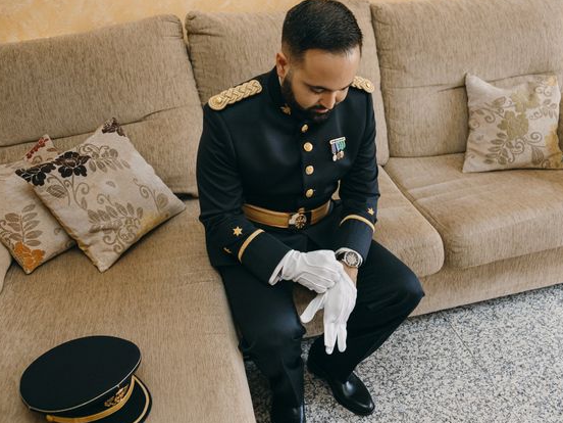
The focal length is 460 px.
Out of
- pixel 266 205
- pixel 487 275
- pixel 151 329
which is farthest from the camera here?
pixel 487 275

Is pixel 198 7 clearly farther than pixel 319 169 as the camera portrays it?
Yes

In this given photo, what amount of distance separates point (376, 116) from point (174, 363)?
1.28 meters

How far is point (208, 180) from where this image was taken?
1266 mm

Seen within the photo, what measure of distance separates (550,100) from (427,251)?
90 centimetres

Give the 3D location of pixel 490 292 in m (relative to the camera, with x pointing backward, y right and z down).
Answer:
(-1.72, 0.78, 0.30)

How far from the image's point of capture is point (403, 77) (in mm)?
1902

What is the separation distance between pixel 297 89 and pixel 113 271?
0.77 m

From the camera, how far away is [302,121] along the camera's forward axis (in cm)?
123

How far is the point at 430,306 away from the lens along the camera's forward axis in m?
1.66

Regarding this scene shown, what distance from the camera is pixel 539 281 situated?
5.77ft

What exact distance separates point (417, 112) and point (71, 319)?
1.49m

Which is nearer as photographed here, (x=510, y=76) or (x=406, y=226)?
(x=406, y=226)

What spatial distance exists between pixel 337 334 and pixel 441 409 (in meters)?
0.48

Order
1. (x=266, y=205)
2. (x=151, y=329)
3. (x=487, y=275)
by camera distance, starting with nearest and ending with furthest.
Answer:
(x=151, y=329)
(x=266, y=205)
(x=487, y=275)

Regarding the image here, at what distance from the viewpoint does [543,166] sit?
5.93ft

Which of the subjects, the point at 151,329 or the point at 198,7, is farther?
the point at 198,7

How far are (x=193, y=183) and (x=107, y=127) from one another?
347 millimetres

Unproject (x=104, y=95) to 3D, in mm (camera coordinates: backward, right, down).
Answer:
(-1631, -623, -407)

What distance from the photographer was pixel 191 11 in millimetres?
1774

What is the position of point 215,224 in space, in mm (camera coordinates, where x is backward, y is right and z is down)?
(-1287, -183, 36)

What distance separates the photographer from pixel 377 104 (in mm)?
1902

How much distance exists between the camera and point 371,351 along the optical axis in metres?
1.38
